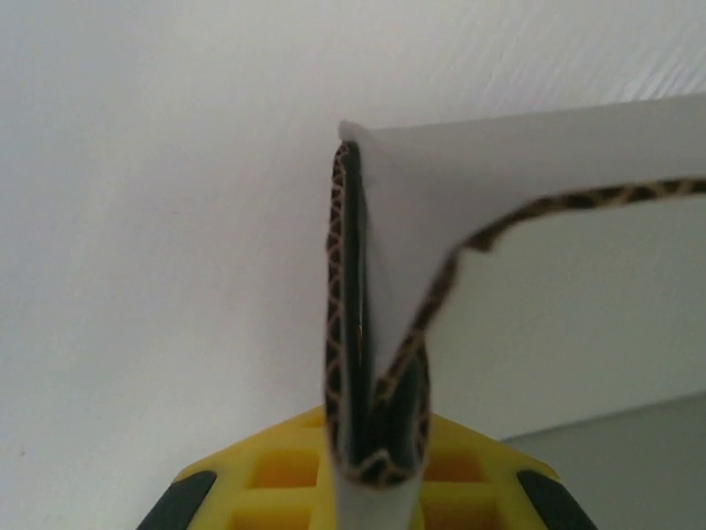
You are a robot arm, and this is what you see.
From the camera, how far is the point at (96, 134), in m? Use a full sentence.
The point at (96, 134) is at a depth of 0.122 metres.
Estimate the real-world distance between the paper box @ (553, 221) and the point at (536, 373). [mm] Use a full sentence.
A straight line from the paper box @ (553, 221) to the point at (536, 373) would be 48 millimetres long.
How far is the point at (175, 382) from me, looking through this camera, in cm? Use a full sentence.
The z-distance from the camera to the point at (175, 382) is 13.9 centimetres.
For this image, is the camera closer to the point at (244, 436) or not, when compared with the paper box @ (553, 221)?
No
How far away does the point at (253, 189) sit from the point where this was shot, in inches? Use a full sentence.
From the viewpoint of this photo, the point at (253, 189) is 4.9 inches away.
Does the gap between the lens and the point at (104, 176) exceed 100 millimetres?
Yes
